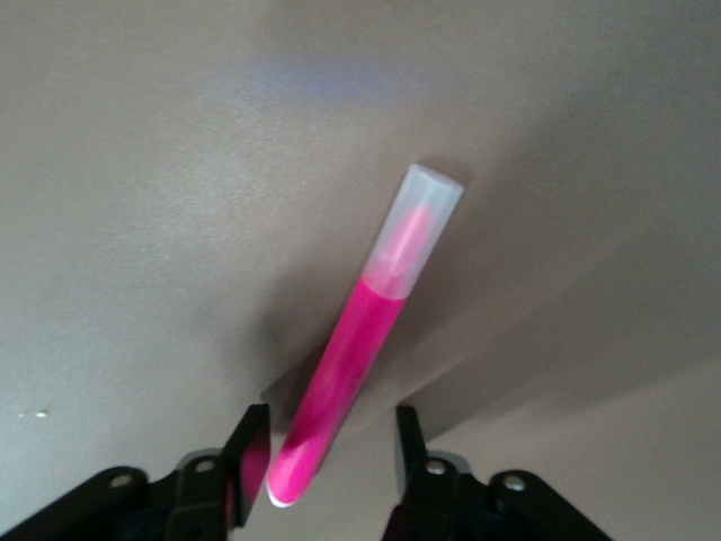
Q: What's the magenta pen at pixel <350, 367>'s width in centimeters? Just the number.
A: 1.5
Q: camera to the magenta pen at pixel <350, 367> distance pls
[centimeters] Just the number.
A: 14.0
